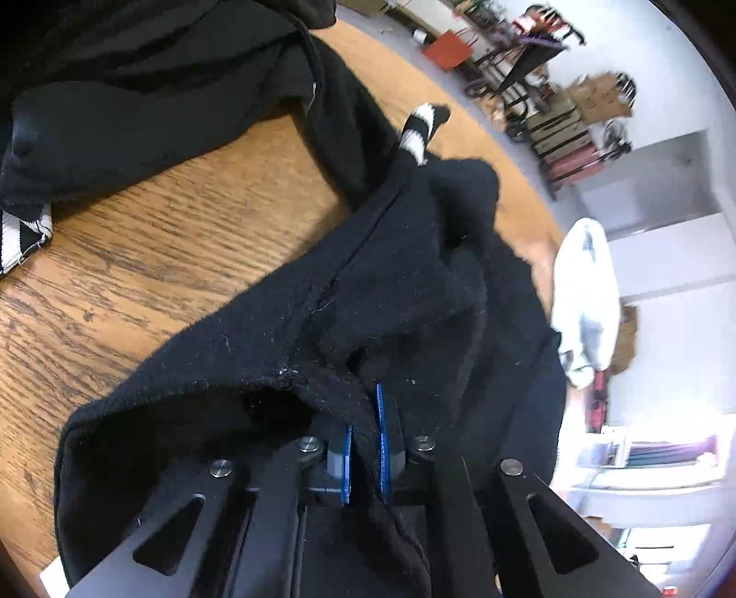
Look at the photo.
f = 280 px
Which of these is closer to the viewer: the surface at (x=214, y=520) or the surface at (x=227, y=256)? the surface at (x=214, y=520)
Let me know the depth of the surface at (x=317, y=187). Measure in meters. Round it. 0.16 m
For this image, determine the depth of the surface at (x=529, y=392). Measure in meters. Round it. 0.23 m
From this vantage point, how far off is the surface at (x=564, y=151) (meters)? Round it. 1.85 m
